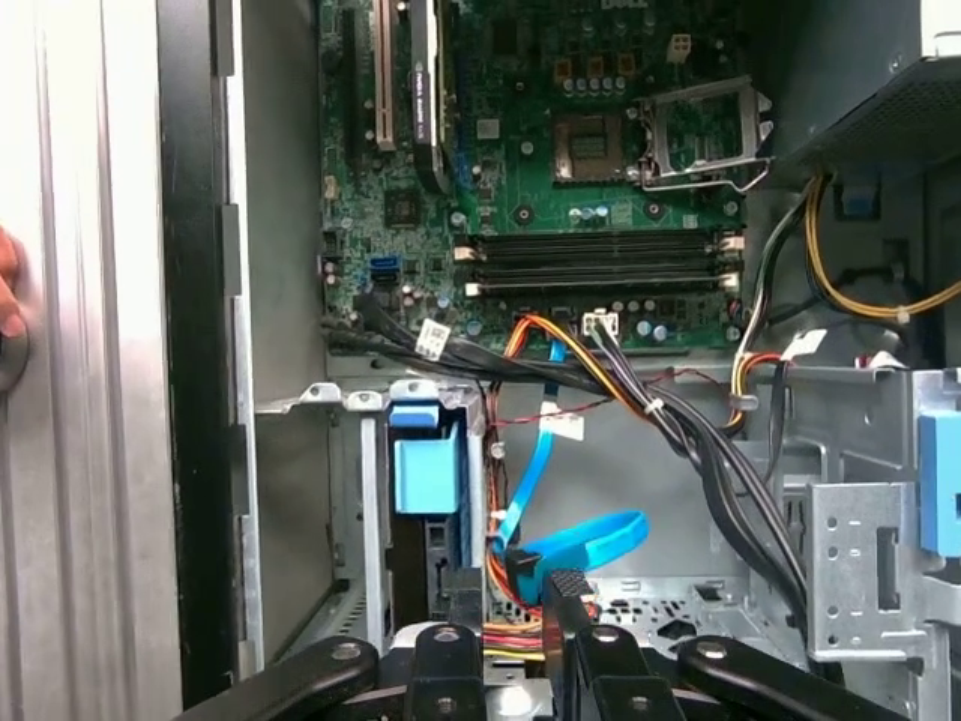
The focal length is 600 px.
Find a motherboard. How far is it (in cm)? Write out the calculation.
Location: (542, 156)
Endpoints: (325, 176), (744, 176)
Apparent size = 744 - 325 = 419 px
Physical size ≈ 23.6 cm
Distance from the camera = focal length · physical size / apparent size = 600 · 23.6 / 419 = 33.8 cm
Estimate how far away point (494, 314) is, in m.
0.348
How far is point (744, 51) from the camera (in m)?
0.331
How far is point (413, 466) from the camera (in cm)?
21.3
